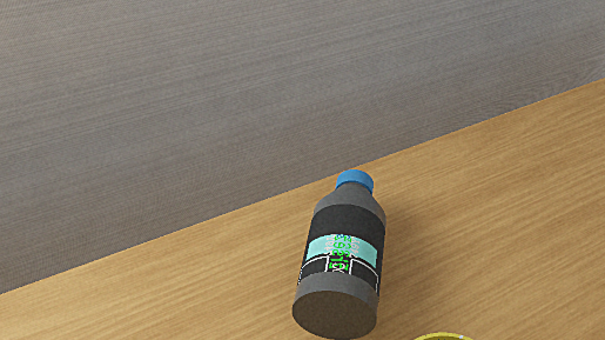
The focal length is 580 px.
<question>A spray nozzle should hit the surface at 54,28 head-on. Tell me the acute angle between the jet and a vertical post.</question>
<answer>90°</answer>
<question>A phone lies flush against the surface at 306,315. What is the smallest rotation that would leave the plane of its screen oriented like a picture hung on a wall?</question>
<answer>0°</answer>
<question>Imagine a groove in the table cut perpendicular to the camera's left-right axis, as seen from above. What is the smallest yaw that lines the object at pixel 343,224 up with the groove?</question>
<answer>11°</answer>
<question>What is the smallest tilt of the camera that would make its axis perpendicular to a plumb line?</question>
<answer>42°</answer>
